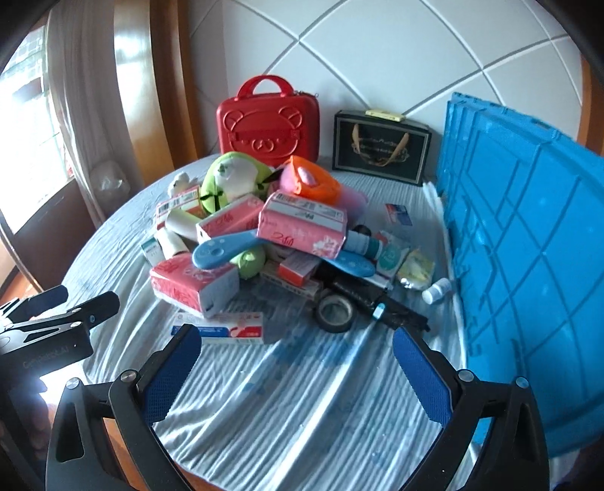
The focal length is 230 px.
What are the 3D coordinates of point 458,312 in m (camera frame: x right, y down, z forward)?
(0.257, 0.087, 0.301)

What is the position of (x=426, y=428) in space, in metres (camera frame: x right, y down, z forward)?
(0.156, 0.206, 0.193)

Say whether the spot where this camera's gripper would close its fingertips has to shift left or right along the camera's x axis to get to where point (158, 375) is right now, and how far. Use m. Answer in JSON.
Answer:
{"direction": "left", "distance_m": 0.052}

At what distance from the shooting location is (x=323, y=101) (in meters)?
0.644

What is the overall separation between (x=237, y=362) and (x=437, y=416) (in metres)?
0.263

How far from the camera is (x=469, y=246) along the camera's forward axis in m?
0.240

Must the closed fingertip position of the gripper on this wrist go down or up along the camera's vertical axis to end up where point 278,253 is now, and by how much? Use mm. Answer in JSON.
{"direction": "up", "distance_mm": 43}

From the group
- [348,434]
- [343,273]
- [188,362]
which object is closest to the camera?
[188,362]

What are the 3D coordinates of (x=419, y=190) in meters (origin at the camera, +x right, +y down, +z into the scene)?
(0.357, -0.197, 0.592)

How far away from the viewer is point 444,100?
1.587ft

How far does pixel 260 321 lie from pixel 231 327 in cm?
3.9

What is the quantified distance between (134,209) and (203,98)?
554 millimetres

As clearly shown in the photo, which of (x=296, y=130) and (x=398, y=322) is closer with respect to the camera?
(x=398, y=322)

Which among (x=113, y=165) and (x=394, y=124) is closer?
(x=394, y=124)

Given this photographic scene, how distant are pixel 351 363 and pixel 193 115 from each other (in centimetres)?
98.1

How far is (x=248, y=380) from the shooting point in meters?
0.255

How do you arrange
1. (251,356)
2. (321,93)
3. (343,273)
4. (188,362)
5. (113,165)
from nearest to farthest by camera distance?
(188,362) → (251,356) → (343,273) → (321,93) → (113,165)

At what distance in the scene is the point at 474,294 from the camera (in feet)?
0.683

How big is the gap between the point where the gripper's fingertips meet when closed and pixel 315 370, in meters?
0.172

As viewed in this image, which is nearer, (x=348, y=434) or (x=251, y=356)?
(x=348, y=434)

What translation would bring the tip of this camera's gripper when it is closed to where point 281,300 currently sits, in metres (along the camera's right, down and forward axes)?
(-0.025, 0.027, 0.215)

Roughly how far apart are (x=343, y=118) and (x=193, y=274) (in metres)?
0.554

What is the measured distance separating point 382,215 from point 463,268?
0.765 feet

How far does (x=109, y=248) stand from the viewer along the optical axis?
1.477 ft

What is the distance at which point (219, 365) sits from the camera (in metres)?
0.269

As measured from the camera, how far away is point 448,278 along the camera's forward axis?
13.90 inches

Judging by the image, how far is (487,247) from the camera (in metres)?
0.189
